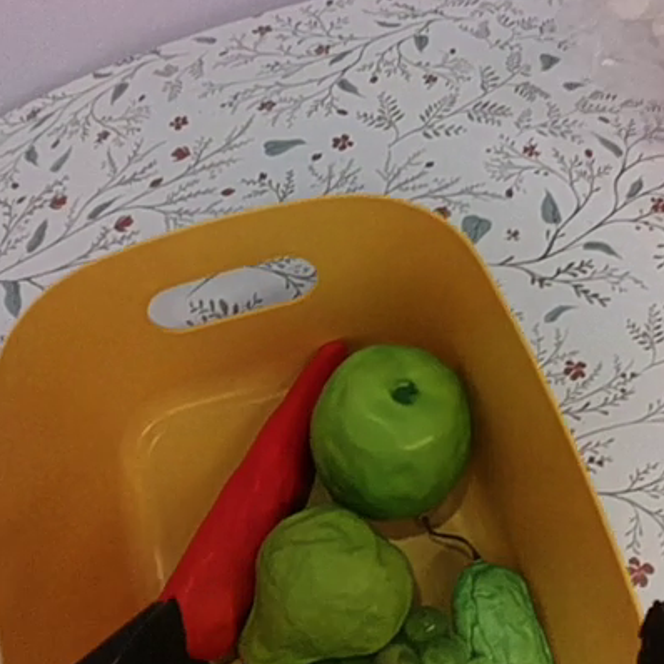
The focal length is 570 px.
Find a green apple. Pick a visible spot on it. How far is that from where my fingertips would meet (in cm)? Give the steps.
Where the fingertips would meet: at (414, 639), depth ≈ 9.4 cm
Green apple: at (391, 429), depth ≈ 22.9 cm
Forward = object depth - fingertip depth = 22.9 - 9.4 = 13.5 cm
Right of the fingertips ≈ -0.9 cm
Down from the fingertips ≈ -2.0 cm
Total distance = sqrt(forward^2 + right^2 + down^2) = sqrt(13.5^2 + (-0.9)^2 + (-2.0)^2) = 13.7 cm
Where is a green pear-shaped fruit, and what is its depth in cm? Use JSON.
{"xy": [326, 589], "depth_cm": 20.0}
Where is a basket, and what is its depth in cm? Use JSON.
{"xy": [301, 217], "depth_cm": 23.1}
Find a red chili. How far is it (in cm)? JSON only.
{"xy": [254, 501], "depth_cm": 24.7}
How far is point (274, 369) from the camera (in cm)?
30.3
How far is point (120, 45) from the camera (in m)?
0.457
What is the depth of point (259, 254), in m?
0.240
